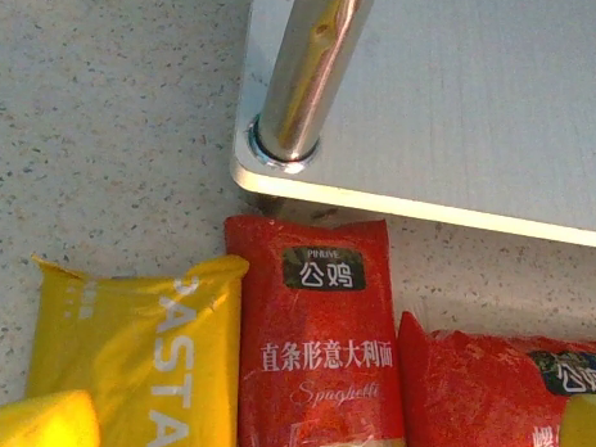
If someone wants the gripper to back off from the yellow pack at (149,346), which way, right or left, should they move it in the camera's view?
right
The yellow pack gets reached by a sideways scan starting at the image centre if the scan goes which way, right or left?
left
